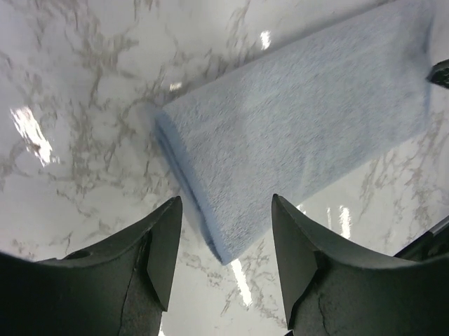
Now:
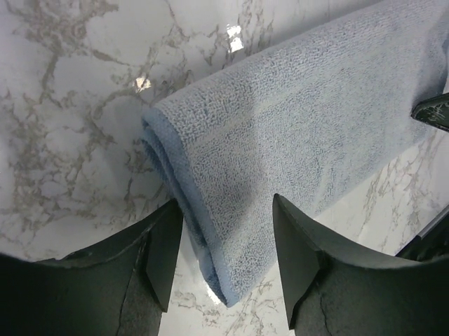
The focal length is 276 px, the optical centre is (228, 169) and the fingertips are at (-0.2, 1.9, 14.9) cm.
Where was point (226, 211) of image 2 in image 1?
[216, 187]
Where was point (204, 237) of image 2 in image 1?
[199, 205]
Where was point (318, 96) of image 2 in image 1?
[295, 98]
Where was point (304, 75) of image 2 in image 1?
[278, 82]
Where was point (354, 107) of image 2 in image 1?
[333, 106]
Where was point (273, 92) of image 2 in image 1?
[252, 96]
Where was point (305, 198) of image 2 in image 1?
[289, 182]
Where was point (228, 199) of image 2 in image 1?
[218, 177]
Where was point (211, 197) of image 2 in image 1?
[203, 175]
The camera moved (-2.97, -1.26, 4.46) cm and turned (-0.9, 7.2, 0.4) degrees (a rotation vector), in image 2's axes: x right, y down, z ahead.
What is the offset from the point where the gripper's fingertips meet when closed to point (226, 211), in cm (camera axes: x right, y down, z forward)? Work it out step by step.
Match in image 1: (216, 187)
Lens distortion: small
Without the rotation = (216, 187) rotated by (0.9, -7.2, -0.4) degrees = (181, 183)
Shift in x = 181 − 226 = -45 px
Pixels from centre = 181 − 228 = -47 px
Depth = (focal length × move right − pixels from centre × move ahead) / shift = (276 × (-2.97) − (-47) × 4.46) / (-45) = (-819.72 − (-209.62)) / (-45) = -610.1 / (-45) = 13.6 cm
Right of the camera = (x − centre x) × depth / focal length = (226 − 228) × 13.6 / 276 = -0.1 cm
Down from the camera = (y − centre y) × depth / focal length = (211 − 169) × 13.6 / 276 = 2.1 cm
Offset = (right, down, depth) − fingertips = (-0.1, 2.1, 13.6) − (-0.2, 1.9, 14.9) = (0.1, 0.2, -1.3) cm
Between the fingers? yes
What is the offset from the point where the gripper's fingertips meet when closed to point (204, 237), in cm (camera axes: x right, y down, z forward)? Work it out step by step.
Match in image 1: (199, 205)
Lens distortion: small
Without the rotation = (199, 205) rotated by (0.9, -7.2, -0.4) degrees = (164, 202)
Shift in x = 164 − 204 = -40 px
Pixels from centre = 164 − 228 = -64 px
Depth = (focal length × move right − pixels from centre × move ahead) / shift = (276 × (-2.97) − (-64) × 4.46) / (-40) = (-819.72 − (-285.44)) / (-40) = -534.28 / (-40) = 13.4 cm
Right of the camera = (x − centre x) × depth / focal length = (204 − 228) × 13.4 / 276 = -1.2 cm
Down from the camera = (y − centre y) × depth / focal length = (237 − 169) × 13.4 / 276 = 3.3 cm
Offset = (right, down, depth) − fingertips = (-1.2, 3.3, 13.4) − (-0.2, 1.9, 14.9) = (-1.0, 1.4, -1.5) cm
Between the fingers? yes
